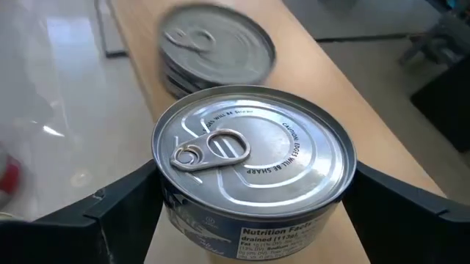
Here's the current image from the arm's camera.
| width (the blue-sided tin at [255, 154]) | 3 in. |
